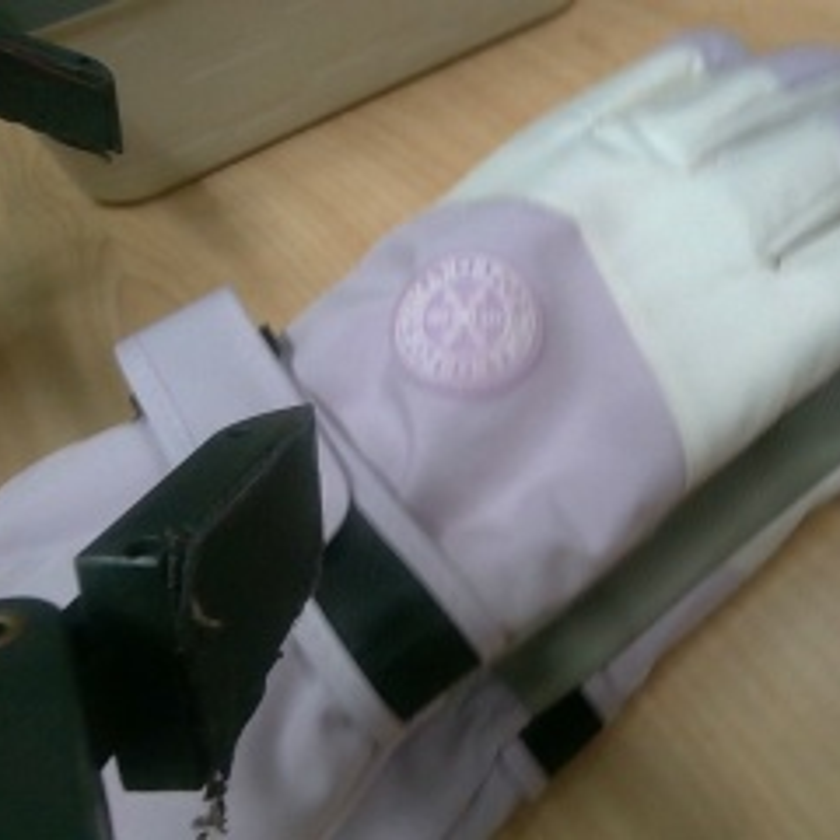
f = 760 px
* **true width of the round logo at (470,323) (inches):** 1.1
